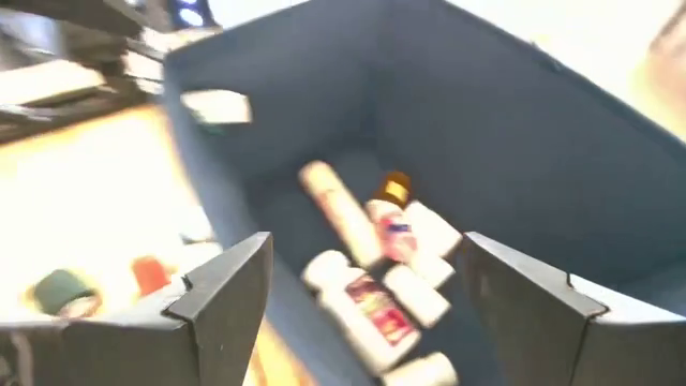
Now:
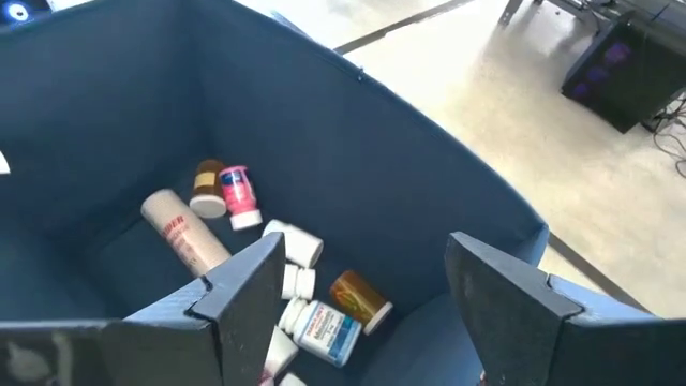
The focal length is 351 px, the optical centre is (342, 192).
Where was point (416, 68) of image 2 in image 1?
hidden
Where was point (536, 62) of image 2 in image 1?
out of view
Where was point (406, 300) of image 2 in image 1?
hidden
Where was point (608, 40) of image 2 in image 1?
out of view
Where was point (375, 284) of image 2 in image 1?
hidden
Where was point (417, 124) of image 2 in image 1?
[620, 112]
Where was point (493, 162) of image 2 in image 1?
hidden
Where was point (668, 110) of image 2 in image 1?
out of view
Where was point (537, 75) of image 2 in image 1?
out of view
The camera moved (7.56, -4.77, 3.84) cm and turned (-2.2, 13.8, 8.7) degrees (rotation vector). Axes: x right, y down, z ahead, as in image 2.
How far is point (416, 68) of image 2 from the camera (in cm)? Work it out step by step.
In image 1: hidden, so can't triangulate
Depth ≈ 203.6 cm
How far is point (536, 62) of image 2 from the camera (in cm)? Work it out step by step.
In image 1: out of view, so can't triangulate
Depth ≈ 224.4 cm
